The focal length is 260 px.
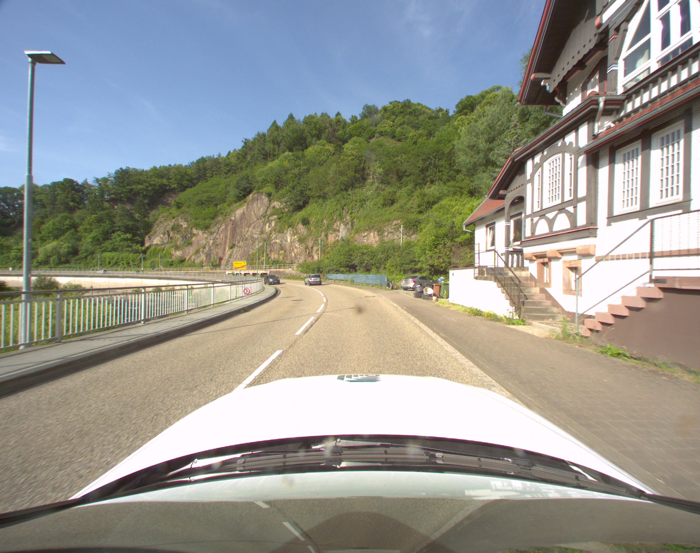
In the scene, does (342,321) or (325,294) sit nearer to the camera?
(342,321)

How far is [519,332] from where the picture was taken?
20.2 feet

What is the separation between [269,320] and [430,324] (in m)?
5.91

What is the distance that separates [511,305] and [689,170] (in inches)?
173

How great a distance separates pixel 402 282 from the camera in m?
24.1

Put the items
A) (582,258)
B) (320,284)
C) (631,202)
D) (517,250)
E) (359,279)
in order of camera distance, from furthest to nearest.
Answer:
(320,284) → (359,279) → (517,250) → (582,258) → (631,202)

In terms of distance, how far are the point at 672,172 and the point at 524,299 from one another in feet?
13.7

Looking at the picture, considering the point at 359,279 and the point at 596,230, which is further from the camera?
the point at 359,279

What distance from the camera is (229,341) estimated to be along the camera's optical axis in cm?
664

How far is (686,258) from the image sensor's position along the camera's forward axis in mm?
4672

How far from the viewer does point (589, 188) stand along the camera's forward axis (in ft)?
21.0

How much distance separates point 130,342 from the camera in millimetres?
6196

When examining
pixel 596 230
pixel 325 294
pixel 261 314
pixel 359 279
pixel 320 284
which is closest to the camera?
pixel 596 230

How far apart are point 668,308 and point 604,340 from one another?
1.28 meters

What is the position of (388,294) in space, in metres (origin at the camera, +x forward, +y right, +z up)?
(19.02, 2.43, -1.43)

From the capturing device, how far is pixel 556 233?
7.40 meters

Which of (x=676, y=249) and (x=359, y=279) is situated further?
(x=359, y=279)

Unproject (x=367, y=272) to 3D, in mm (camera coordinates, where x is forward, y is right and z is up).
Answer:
(36910, 1811, 350)

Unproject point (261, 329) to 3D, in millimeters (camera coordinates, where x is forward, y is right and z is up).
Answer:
(8026, -2868, -1661)

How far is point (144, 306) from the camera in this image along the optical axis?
859 cm

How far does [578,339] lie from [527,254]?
425 cm

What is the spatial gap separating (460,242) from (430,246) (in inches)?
131

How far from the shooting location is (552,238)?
7.54m
